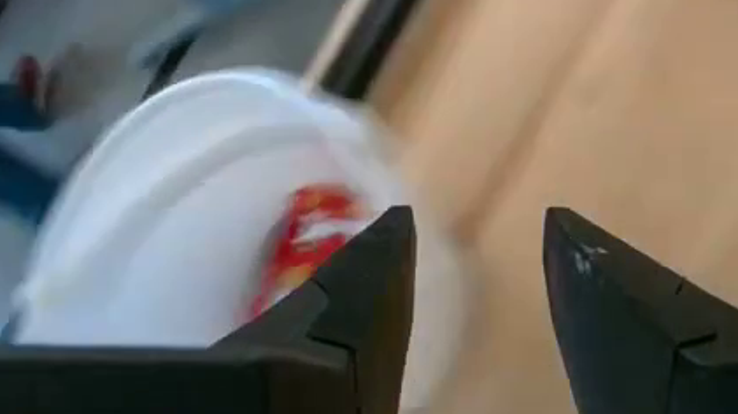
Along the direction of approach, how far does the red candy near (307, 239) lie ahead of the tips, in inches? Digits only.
5
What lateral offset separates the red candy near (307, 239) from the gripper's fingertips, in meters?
left 0.07
